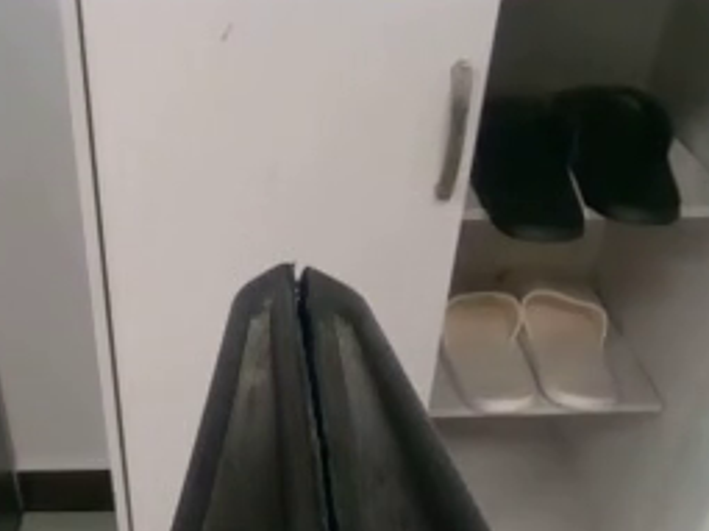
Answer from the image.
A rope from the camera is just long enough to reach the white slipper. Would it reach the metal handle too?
Yes.
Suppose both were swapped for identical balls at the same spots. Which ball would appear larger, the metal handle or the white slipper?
The metal handle.
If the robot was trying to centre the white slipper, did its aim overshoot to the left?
Yes.
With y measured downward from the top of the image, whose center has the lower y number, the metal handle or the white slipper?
The metal handle.
